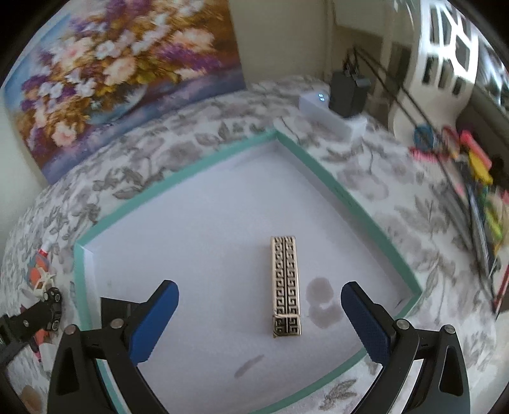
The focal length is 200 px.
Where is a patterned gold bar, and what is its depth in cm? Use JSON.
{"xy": [285, 287], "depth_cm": 13.9}
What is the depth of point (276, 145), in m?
0.22
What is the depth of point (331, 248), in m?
0.17
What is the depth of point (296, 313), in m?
0.13
